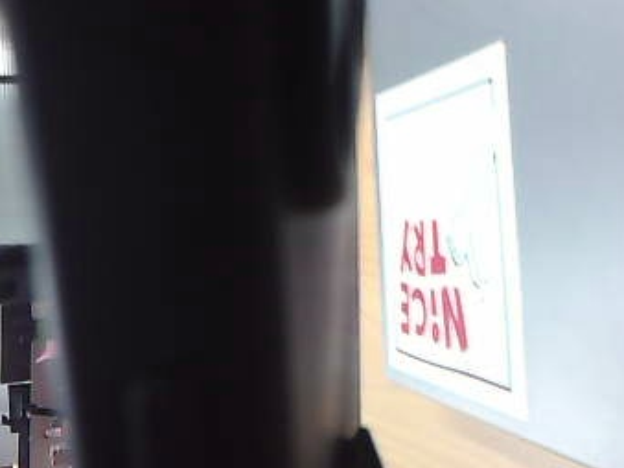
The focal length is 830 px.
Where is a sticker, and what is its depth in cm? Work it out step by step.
Position in the image: (444, 135)
Endpoints: (439, 66), (458, 396)
Apparent span = sqrt((458 - 439)^2 + (396 - 66)^2) = 331 px
Real span: about 9.3 cm
Distance from the camera = focal length * real span / apparent span = 830 * 9.3 / 331 = 23.3 cm
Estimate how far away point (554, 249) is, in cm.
18.6
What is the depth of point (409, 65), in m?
0.264
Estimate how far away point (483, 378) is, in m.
0.220
